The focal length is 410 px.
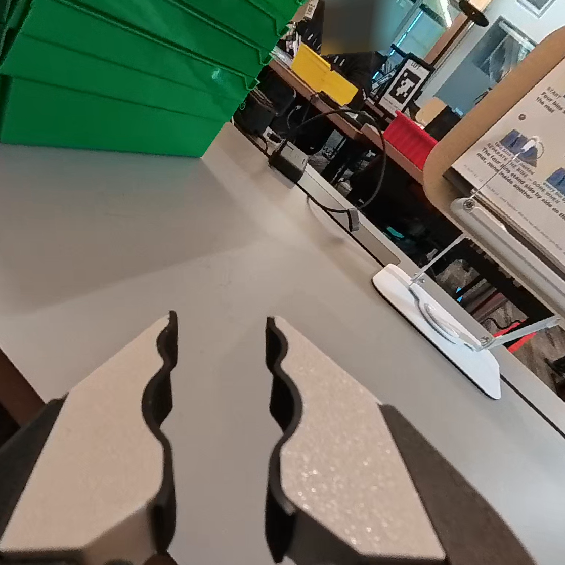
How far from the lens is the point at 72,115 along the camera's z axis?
0.32 meters

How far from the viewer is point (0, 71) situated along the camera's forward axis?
253mm

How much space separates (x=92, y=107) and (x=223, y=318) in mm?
197

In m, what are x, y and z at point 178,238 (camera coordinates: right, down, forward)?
(-0.094, -0.033, 0.349)

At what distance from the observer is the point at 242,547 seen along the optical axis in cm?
17.4

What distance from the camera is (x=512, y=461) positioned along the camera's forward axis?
0.45 m

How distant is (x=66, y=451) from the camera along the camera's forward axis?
0.07m

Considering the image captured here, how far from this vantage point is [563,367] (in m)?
4.74

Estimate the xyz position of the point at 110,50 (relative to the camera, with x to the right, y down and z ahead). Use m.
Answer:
(-0.129, -0.160, 0.309)

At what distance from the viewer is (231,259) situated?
15.08 inches

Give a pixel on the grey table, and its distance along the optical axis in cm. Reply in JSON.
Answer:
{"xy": [106, 236], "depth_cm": 28.8}

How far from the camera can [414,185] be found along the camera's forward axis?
6.543ft
